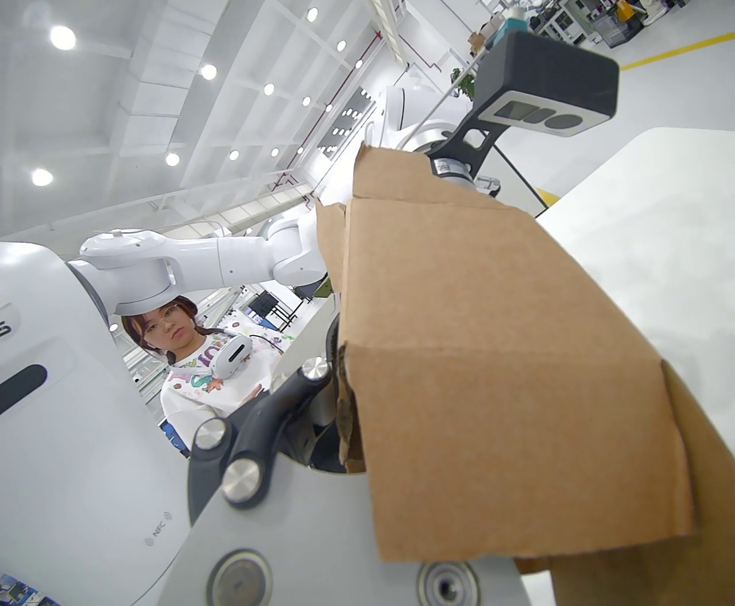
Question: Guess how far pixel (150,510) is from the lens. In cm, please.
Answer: 30.1

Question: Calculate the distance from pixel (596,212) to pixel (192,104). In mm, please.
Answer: 5724

